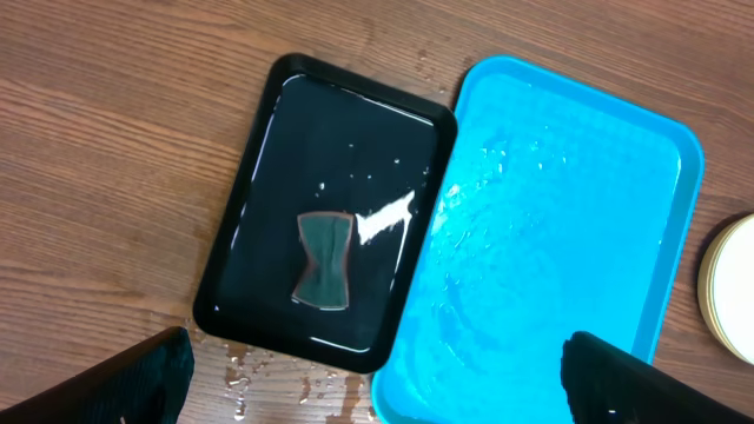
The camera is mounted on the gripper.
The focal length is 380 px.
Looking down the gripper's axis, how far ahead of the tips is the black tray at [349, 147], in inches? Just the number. 12.3
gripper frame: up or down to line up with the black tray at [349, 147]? down
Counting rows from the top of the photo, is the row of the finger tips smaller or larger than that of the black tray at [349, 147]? larger
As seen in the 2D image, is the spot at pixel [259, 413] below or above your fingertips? below
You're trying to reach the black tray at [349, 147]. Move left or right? left
